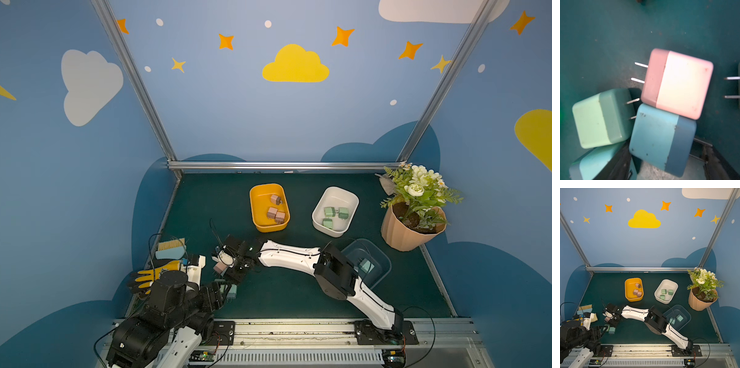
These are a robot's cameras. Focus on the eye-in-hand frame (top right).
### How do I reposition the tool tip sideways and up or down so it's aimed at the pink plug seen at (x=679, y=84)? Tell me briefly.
Just 0.006 meters right and 0.057 meters up.

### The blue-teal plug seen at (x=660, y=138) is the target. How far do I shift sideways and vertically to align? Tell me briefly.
0.008 meters left and 0.025 meters up, then it's aligned.

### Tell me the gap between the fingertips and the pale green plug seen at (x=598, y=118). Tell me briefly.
It's 0.066 meters.

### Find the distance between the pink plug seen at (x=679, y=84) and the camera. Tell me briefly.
Somewhere near 0.075 meters.

